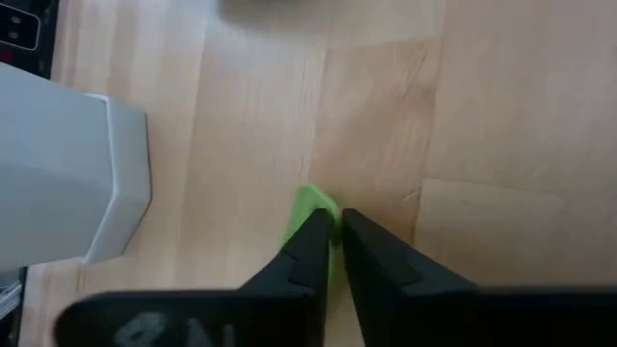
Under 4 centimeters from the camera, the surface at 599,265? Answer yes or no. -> No
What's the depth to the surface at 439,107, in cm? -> 10.1 centimeters
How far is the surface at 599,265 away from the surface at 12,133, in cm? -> 23.7 centimeters
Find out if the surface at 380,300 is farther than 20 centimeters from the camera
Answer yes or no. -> No
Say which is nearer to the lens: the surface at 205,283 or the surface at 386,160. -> The surface at 386,160
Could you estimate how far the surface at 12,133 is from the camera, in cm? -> 15.3 centimeters
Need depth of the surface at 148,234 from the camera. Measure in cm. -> 21.1 centimeters
